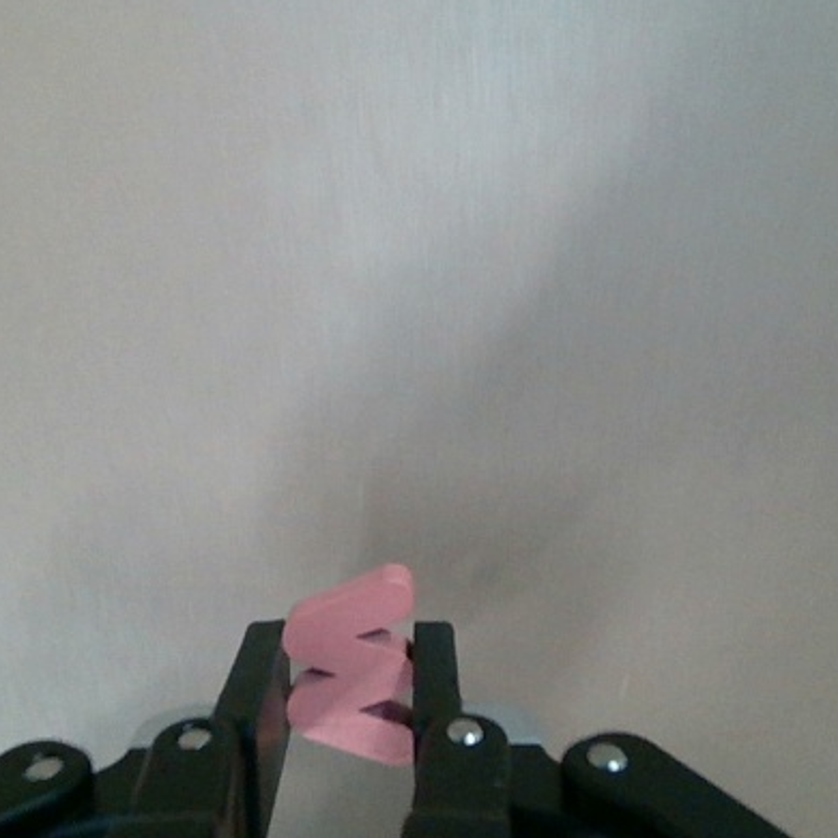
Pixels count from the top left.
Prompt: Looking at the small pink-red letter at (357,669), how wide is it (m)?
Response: 0.021 m

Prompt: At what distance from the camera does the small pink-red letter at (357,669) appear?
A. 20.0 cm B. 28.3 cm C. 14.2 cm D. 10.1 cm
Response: C.

